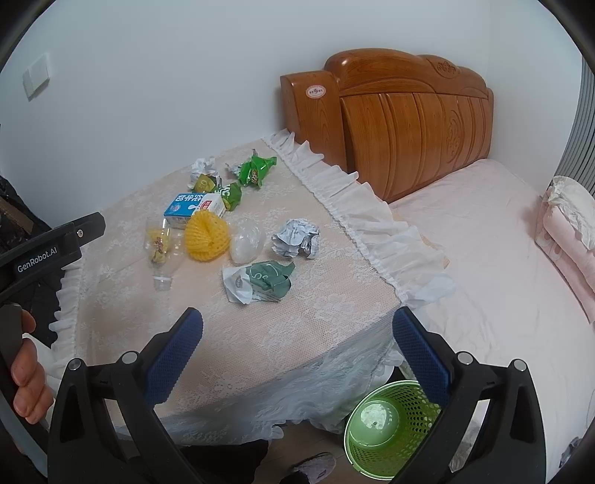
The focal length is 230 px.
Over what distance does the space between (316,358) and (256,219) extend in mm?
257

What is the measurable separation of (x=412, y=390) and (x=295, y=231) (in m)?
0.514

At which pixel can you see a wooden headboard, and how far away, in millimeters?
(405,126), 643 millimeters

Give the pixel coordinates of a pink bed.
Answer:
(502, 279)

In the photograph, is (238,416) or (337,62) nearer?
(238,416)

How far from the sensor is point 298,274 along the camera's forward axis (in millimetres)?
316

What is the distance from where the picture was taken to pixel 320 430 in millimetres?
760

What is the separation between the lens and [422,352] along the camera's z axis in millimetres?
73

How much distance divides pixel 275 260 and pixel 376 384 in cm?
40.1

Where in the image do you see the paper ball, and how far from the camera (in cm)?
(295, 238), 29.3 cm

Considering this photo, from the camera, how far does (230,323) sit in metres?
0.276

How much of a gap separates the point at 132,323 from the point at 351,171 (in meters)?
0.671

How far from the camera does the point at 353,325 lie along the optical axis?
10.18 inches

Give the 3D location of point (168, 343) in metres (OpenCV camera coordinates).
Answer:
(-0.050, 0.038, 0.073)

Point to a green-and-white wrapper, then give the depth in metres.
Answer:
(260, 280), 0.271 metres

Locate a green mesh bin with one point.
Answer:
(390, 427)

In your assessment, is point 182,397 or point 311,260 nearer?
point 182,397

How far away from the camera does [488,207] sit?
31.56 inches

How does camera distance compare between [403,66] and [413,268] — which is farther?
[403,66]

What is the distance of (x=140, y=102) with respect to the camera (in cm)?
38.7

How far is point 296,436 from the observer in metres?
0.746

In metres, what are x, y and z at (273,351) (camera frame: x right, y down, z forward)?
(-0.028, 0.125, 0.248)
